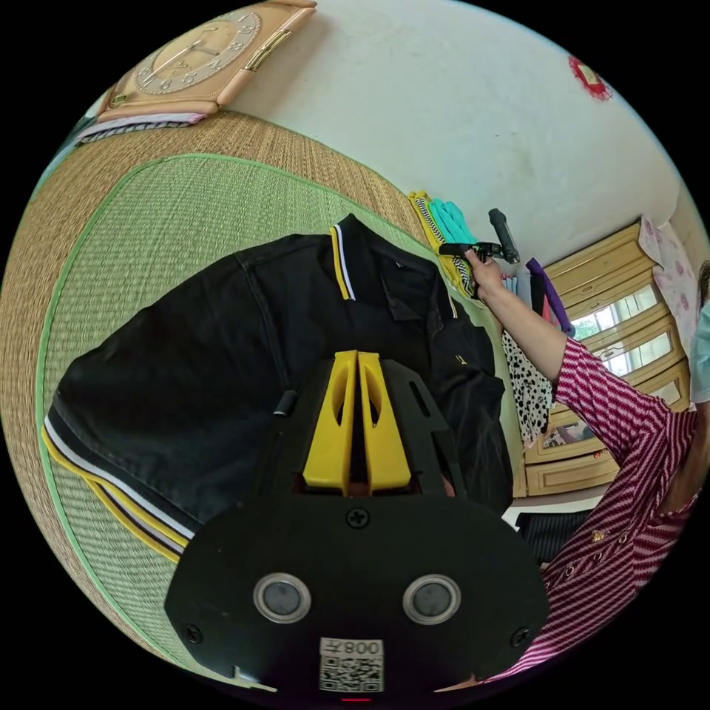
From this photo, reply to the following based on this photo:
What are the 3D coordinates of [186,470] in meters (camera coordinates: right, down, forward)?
(-0.130, 0.083, 0.110)

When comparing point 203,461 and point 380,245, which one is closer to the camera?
point 203,461

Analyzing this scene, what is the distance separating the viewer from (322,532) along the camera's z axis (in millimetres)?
43

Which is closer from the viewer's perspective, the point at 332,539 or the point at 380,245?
the point at 332,539

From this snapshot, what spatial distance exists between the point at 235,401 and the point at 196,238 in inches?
7.50

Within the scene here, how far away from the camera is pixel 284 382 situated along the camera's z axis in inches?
7.37

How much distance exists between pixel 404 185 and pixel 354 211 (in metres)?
0.488

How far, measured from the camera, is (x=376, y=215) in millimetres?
442

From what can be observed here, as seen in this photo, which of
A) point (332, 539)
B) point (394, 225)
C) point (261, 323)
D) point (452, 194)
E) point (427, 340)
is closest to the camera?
point (332, 539)

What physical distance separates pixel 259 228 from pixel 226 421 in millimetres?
241

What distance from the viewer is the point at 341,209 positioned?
35.4 cm

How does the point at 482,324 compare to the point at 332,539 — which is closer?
the point at 332,539

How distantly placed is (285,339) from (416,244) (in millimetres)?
534

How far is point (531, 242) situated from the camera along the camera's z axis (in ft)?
3.433

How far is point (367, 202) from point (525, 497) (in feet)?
8.248

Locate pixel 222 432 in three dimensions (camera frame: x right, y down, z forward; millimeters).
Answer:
(-109, 57, 139)

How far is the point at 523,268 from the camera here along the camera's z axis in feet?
3.752

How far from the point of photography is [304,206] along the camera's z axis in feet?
0.954

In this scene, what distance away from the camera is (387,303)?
30.9cm

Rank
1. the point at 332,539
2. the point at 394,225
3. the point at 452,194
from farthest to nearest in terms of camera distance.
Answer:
the point at 452,194, the point at 394,225, the point at 332,539

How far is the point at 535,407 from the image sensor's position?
2.836 feet

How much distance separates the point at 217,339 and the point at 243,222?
0.573 ft

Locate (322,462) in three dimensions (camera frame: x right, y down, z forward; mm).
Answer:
(-13, 35, 66)
